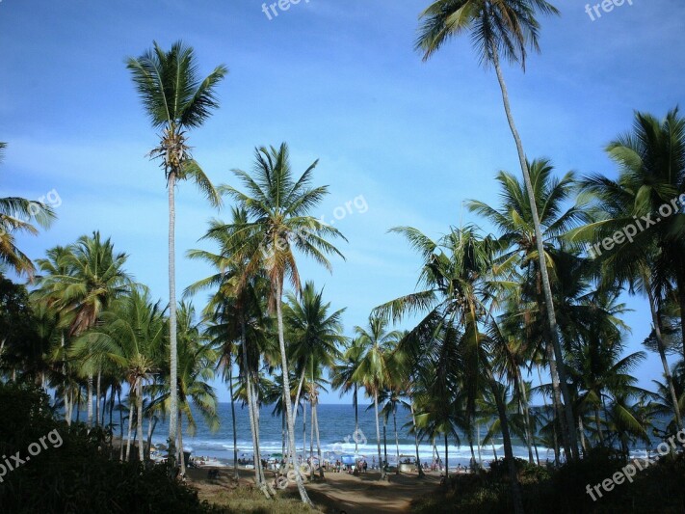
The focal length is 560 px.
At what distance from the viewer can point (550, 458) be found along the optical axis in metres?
68.4

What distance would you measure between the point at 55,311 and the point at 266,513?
751 inches

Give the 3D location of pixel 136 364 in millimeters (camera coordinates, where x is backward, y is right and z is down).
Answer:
(-24429, -9096, 4719)

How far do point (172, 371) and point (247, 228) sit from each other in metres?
6.64

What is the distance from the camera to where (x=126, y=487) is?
785 centimetres

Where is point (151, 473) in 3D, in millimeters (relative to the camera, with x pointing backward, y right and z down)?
(-8454, -2912, 3309)

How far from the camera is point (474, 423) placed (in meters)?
43.4

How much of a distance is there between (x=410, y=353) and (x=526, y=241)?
6.46 meters

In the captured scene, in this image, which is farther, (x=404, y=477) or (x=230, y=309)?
(x=404, y=477)

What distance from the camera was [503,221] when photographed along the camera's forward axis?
21.2 metres

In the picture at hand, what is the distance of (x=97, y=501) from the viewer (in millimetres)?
7419

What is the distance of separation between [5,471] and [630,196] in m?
16.0

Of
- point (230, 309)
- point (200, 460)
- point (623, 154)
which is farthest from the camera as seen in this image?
point (200, 460)

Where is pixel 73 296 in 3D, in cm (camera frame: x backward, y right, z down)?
(-2889, -1404, 206)

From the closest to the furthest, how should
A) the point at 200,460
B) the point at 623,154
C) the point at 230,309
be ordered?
the point at 623,154, the point at 230,309, the point at 200,460

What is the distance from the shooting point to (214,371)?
34906 millimetres

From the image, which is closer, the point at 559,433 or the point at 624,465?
the point at 624,465

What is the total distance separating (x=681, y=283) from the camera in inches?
583

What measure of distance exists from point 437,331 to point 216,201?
8.46 meters

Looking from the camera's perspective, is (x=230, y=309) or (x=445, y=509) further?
(x=230, y=309)

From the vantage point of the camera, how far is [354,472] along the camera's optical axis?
47.3 meters

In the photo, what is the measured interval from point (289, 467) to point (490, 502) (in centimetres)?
1753

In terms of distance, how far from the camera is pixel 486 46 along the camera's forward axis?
17725 mm
